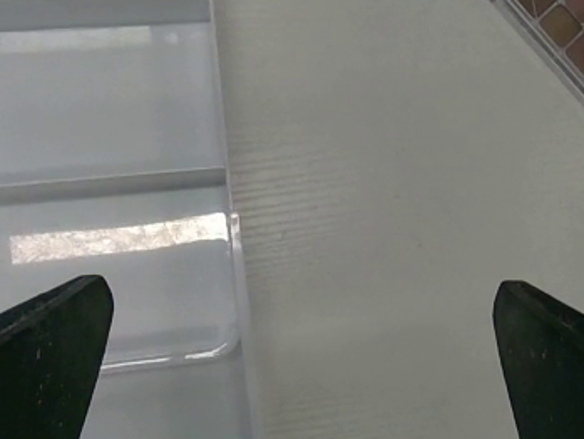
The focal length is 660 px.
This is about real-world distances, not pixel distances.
**How long would a straight line from the spot at (241, 314) to the spot at (536, 397) be?**
Roughly 195 mm in a straight line.

**So how far away from us is the long palette at (579, 30) in this picture?**
Depth: 342 mm.

**How much distance separates the camera from the spot at (536, 397)?**
Somewhere near 120 mm.

